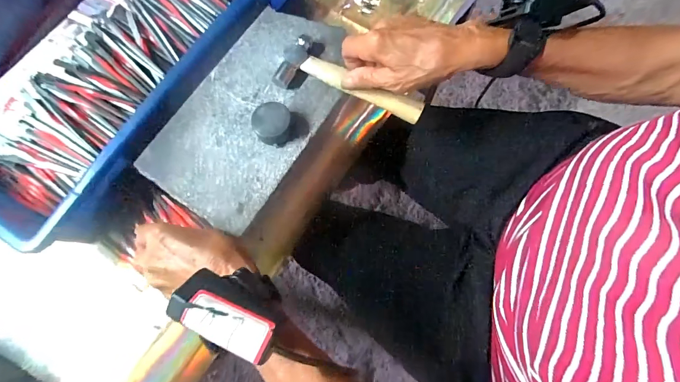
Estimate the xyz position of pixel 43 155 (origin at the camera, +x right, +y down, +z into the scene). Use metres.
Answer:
(-0.299, -0.036, 0.357)

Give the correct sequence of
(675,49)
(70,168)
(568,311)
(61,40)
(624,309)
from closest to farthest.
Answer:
(624,309), (568,311), (675,49), (70,168), (61,40)

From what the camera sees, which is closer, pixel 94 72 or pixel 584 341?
pixel 584 341

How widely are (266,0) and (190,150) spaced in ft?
0.639

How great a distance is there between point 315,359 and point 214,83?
0.283 m

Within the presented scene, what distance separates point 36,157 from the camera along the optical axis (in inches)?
13.96

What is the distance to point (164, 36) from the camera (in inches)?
15.34

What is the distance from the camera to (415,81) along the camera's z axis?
298 mm

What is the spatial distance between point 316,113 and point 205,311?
0.215 meters

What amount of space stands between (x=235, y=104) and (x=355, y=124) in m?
0.158

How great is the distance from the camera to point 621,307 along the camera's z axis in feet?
0.654

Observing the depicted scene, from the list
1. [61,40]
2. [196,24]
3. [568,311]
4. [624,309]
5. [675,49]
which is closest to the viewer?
[624,309]

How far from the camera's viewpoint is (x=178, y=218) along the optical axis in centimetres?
36.3

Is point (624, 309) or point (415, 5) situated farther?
point (415, 5)

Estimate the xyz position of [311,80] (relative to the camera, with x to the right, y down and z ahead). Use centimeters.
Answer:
(-2.9, -11.4, 36.2)

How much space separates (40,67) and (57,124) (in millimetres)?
138

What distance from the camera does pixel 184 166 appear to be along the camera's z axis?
0.345 m

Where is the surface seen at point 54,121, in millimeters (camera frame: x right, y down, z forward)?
(-292, -71, 361)

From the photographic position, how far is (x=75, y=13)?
1.490 feet

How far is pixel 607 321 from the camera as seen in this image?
8.03 inches

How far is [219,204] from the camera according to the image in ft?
1.082

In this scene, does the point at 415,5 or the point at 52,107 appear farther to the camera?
the point at 415,5

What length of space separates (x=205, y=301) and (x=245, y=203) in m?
0.126
